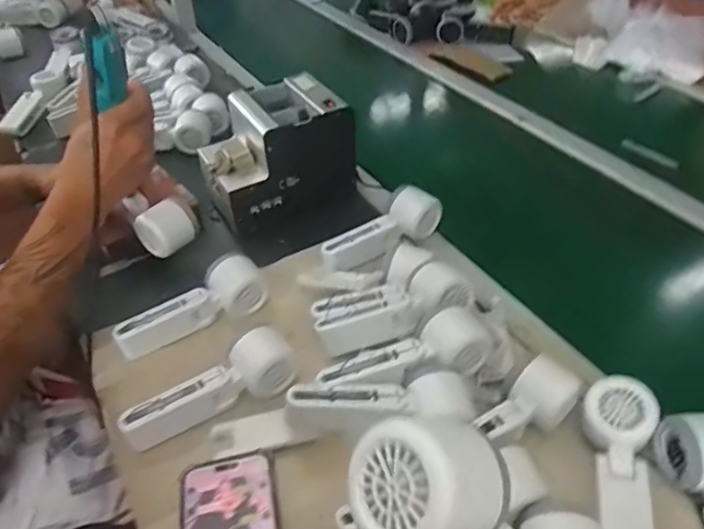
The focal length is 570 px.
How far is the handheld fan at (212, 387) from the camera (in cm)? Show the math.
Edge pixels: (132, 447), (290, 346)
True span ≈ 17.7 cm
Span in the image = √((290 - 132)² + (447 - 346)²) = 188 px
Depth = focal length × true span / span in the image = 570 × 17.7 / 188 = 53.7 cm
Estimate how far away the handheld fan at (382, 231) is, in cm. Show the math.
Edge pixels: (333, 270), (434, 196)
True span ≈ 15.6 cm
Span in the image = √((434 - 333)² + (270 - 196)²) = 125 px
Depth = focal length × true span / span in the image = 570 × 15.6 / 125 = 71.1 cm
